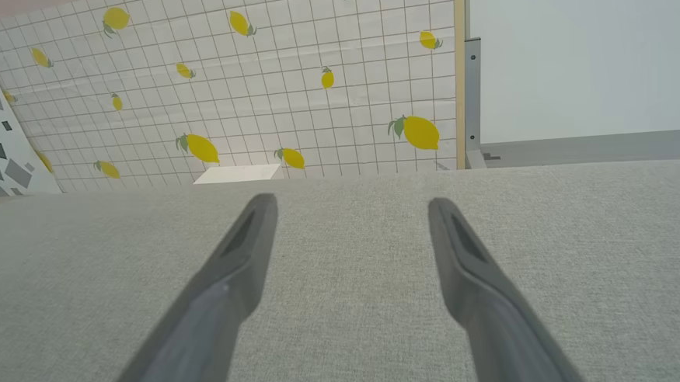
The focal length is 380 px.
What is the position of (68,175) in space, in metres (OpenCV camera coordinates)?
(-0.829, -0.046, 1.160)

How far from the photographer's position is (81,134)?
1065 millimetres

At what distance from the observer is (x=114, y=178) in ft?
3.698

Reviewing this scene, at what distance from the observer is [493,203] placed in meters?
0.342

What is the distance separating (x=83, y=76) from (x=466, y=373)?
112.1 cm

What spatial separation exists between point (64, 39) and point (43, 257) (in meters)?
0.796

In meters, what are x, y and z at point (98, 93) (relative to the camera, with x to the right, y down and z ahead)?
(-0.632, -0.255, 0.984)

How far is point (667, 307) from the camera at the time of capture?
0.731ft

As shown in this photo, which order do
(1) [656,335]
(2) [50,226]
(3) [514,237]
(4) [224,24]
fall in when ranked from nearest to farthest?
(1) [656,335] < (3) [514,237] < (2) [50,226] < (4) [224,24]

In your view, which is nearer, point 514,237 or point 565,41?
point 514,237

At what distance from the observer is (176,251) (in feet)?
1.142

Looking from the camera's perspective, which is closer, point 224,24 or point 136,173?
point 224,24

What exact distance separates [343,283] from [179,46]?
0.809 metres

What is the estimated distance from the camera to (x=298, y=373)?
0.736ft

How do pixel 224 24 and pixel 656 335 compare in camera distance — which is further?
pixel 224 24

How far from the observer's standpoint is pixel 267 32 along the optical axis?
81.8 cm

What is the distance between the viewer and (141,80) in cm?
93.9

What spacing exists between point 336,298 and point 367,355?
5.0 centimetres

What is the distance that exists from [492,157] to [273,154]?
58.7 centimetres

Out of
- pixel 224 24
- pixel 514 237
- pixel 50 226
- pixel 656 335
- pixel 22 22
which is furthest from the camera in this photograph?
pixel 22 22

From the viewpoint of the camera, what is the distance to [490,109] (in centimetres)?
97.2

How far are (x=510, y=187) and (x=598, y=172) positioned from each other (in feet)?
0.301

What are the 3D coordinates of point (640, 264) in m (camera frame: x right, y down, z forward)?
(0.200, 0.049, 0.254)
